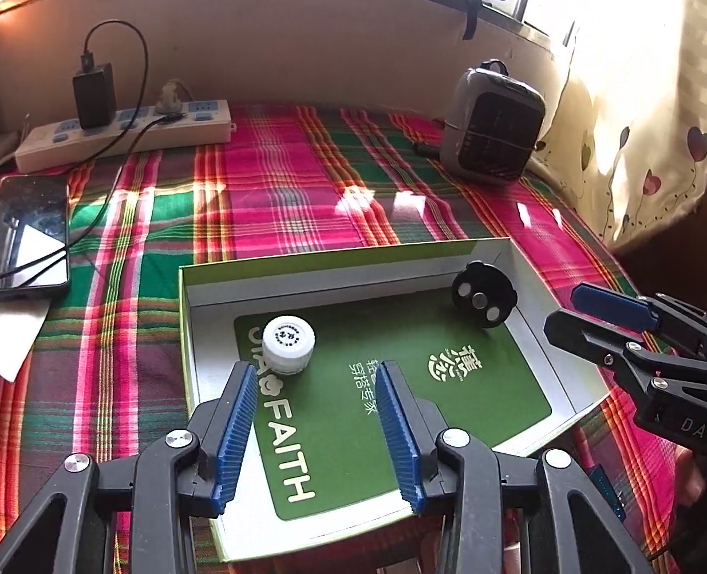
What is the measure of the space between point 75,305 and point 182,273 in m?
0.088

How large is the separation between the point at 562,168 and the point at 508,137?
301 millimetres

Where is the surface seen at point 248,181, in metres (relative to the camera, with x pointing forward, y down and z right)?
(0.295, -0.094, -0.092)

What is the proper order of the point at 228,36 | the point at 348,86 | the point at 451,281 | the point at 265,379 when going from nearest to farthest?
1. the point at 265,379
2. the point at 451,281
3. the point at 228,36
4. the point at 348,86

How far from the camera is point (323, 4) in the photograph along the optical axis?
351 millimetres

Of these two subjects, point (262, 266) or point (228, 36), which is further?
point (228, 36)

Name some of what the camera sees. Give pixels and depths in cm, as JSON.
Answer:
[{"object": "white bottle cap", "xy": [289, 344], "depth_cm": 17.7}, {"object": "power strip", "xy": [150, 138], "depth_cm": 29.5}, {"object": "shallow box lid", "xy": [338, 260], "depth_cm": 21.2}, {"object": "phone", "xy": [23, 237], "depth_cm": 17.0}, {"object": "small grey heater", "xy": [492, 131], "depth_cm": 34.6}]

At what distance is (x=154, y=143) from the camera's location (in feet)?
0.986

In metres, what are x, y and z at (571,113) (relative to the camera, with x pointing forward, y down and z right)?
(0.492, -0.305, 0.403)

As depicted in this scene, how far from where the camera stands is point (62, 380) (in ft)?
0.470

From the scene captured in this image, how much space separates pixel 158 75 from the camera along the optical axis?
35.0 cm

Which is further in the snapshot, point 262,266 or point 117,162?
point 117,162

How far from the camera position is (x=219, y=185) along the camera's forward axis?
28.3 cm

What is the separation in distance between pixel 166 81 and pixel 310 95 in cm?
20.3

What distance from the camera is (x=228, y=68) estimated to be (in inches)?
14.96

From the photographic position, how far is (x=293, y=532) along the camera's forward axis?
131 mm

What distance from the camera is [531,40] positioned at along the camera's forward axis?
0.440 metres

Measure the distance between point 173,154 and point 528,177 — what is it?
0.479 m
